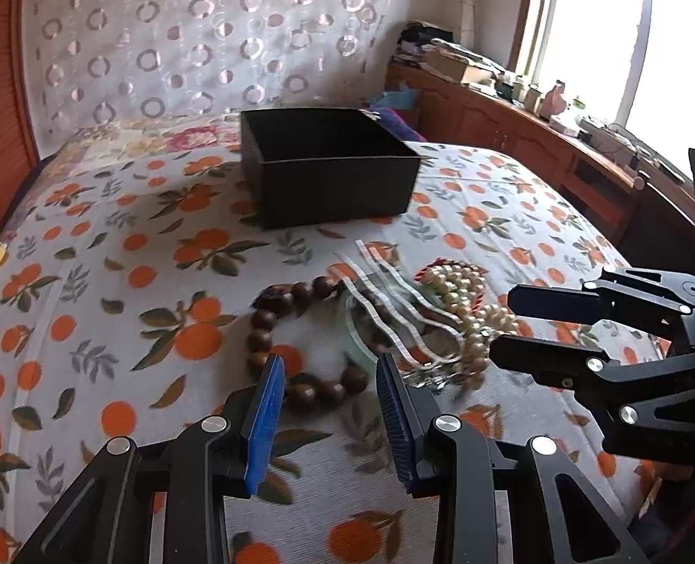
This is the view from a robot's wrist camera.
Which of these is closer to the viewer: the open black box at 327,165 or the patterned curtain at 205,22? the open black box
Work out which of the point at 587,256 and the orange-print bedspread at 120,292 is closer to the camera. the orange-print bedspread at 120,292
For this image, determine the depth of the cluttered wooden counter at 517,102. 1468 mm
